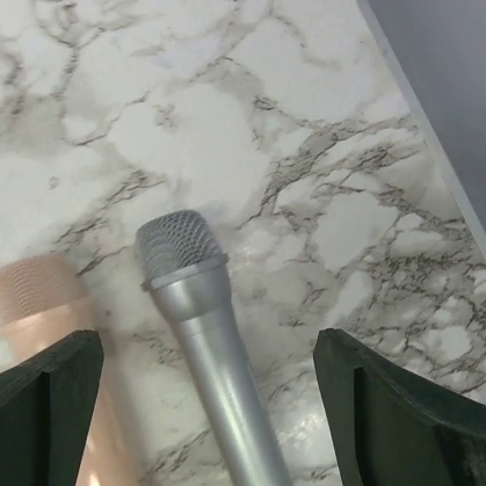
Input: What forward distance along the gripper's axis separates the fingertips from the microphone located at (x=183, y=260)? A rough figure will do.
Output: 8 cm
